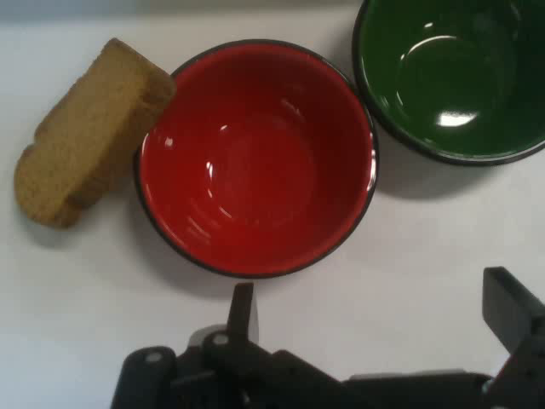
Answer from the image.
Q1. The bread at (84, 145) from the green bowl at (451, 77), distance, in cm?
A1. I get 26.5 centimeters.

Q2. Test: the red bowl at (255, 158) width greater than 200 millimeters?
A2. no

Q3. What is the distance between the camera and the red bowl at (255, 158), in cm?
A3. 37.8 centimeters from the camera.

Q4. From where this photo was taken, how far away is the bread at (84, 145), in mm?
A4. I'd estimate 337 millimeters.

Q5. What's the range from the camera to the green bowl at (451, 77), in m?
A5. 0.385 meters from the camera.

